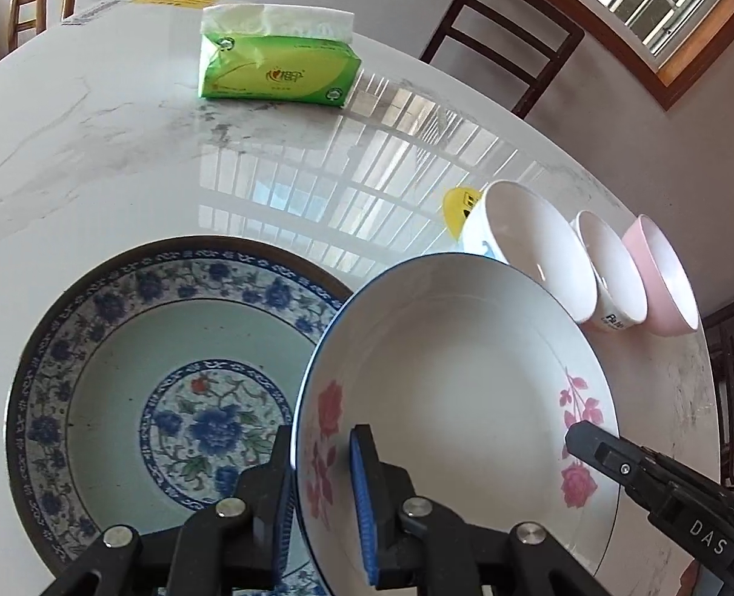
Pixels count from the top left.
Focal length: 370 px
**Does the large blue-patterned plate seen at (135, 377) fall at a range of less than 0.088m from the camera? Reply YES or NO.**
NO

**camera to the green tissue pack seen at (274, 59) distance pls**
about 0.254m

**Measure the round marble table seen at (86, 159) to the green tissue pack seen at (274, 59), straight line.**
about 0.167m

